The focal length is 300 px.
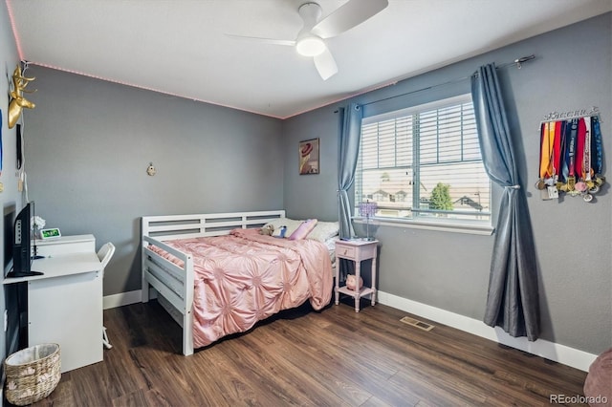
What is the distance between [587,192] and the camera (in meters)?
2.14

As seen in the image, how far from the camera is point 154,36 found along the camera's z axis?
7.70 feet

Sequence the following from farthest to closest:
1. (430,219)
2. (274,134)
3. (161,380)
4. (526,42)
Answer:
(274,134), (430,219), (526,42), (161,380)

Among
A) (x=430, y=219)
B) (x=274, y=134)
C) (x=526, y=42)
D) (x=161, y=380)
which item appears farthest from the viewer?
(x=274, y=134)

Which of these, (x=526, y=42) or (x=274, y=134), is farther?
(x=274, y=134)

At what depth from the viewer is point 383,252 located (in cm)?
346

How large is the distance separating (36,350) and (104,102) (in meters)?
2.49

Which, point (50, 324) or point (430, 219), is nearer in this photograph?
point (50, 324)

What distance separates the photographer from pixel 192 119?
12.8 feet

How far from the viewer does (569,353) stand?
2.23 m

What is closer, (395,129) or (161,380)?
(161,380)

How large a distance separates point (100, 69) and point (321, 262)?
9.91 feet

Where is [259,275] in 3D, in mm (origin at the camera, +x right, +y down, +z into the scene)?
(-431, 671, 2760)

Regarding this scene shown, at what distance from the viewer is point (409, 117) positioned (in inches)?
129

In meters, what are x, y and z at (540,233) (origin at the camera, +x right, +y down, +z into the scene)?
(1.87, 0.24, 2.37)

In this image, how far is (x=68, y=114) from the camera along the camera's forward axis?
121 inches

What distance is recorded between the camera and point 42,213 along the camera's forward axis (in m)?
2.95

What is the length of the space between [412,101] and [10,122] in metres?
3.42

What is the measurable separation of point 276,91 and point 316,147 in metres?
1.02

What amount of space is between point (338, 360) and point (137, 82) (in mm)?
3513

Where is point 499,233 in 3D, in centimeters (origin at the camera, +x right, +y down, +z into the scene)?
(162, 25, 249)

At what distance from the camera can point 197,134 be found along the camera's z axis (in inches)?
156

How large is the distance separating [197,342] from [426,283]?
2.25 m
